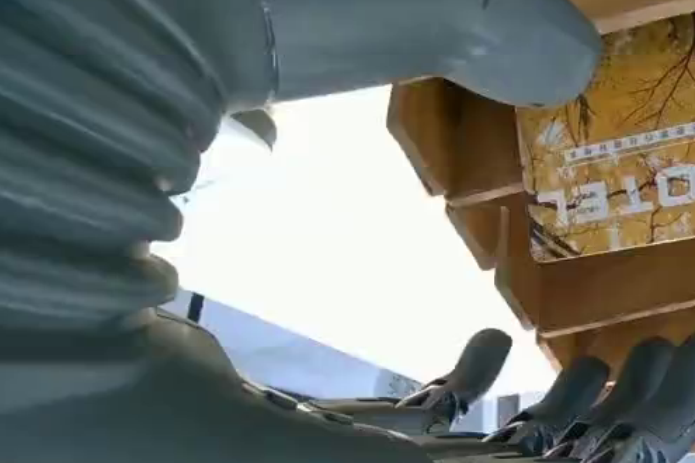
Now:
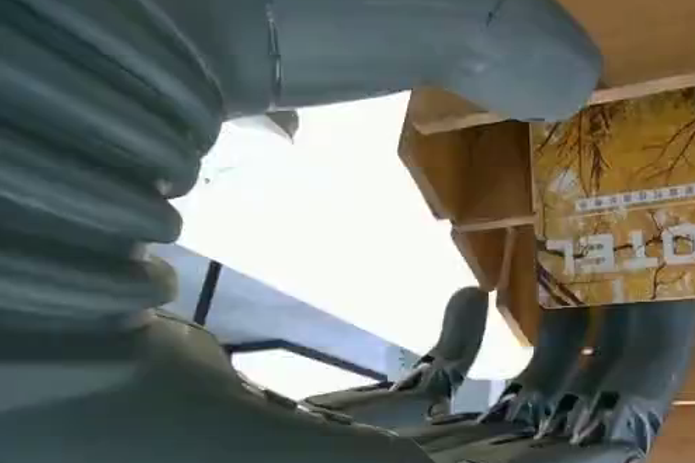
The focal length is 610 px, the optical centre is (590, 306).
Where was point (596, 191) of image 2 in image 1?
[585, 140]
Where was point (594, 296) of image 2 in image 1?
[590, 246]
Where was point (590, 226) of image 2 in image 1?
[581, 175]
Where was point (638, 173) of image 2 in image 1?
[627, 118]
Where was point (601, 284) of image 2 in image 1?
[596, 232]
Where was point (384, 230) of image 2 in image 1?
[368, 242]
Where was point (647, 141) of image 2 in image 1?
[637, 90]
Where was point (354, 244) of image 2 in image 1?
[339, 260]
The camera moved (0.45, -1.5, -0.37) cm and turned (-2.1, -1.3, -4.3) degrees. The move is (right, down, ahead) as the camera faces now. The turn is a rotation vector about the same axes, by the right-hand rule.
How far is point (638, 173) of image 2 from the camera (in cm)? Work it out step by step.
Match in image 1: (627, 118)
Lens distortion: small
Without the rotation = (627, 118) rotated by (2.1, 1.3, 4.3) degrees = (656, 97)
Parallax in y = 97 - 173 = -76 px
Pixels from centre = 97 - 306 = -209 px
Depth = (focal length * move down - pixels from centre * move ahead) / parallax = (610 * (-1.5) - (-209) * (-0.37)) / (-76) = (-915 - 77.33) / (-76) = -992.33 / (-76) = 13.1 cm
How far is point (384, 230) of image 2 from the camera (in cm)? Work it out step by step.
Match in image 1: (368, 242)
Lens distortion: small
Without the rotation = (368, 242) rotated by (2.1, 1.3, 4.3) degrees = (389, 204)
Parallax in y = 204 - 230 = -26 px
Pixels from centre = 204 - 306 = -102 px
Depth = (focal length * move down - pixels from centre * move ahead) / parallax = (610 * (-1.5) - (-102) * (-0.37)) / (-26) = (-915 - 37.74) / (-26) = -952.74 / (-26) = 36.6 cm
